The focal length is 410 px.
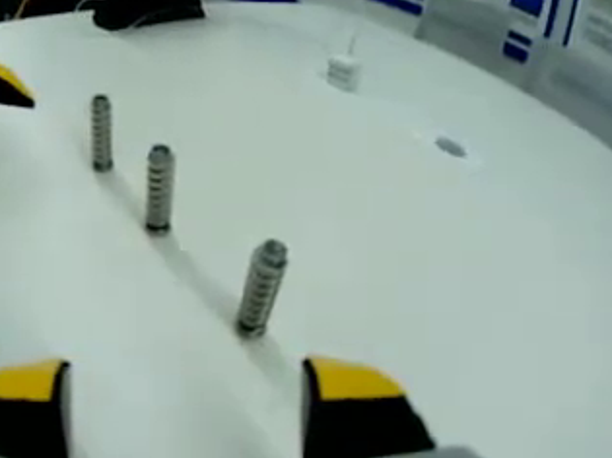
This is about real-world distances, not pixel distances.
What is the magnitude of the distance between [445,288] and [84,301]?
22.2 cm

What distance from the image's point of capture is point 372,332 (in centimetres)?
22.4

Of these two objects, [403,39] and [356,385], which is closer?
[356,385]

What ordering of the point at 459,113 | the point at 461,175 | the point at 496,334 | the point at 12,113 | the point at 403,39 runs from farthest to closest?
the point at 403,39
the point at 459,113
the point at 461,175
the point at 12,113
the point at 496,334

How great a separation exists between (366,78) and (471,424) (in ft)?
1.652

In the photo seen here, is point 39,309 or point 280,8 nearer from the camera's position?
point 39,309

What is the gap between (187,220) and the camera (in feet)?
0.837

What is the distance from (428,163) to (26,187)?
14.25 inches

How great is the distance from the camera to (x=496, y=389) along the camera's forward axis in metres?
0.210

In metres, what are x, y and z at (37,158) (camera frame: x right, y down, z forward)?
(-0.204, -0.051, 0.262)

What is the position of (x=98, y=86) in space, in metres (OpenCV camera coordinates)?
(-0.219, -0.153, 0.378)

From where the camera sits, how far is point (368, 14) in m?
2.275

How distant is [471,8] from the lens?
5.396 feet

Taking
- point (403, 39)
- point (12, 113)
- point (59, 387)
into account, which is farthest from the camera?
point (403, 39)

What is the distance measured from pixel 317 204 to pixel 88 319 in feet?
0.591

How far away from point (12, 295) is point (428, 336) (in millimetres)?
232

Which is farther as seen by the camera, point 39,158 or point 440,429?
point 39,158

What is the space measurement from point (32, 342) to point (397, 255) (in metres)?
0.228

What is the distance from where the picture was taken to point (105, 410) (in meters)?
0.148

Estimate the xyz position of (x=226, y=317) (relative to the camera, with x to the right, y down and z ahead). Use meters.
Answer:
(-0.039, 0.046, 0.207)

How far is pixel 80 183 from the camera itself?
25.4cm

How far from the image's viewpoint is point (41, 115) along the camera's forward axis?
31.0cm

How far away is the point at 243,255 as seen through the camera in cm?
24.5
